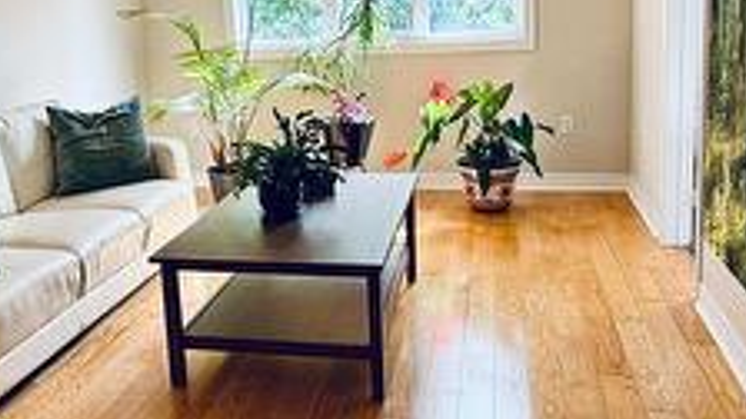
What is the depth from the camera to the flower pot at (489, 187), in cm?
435.9
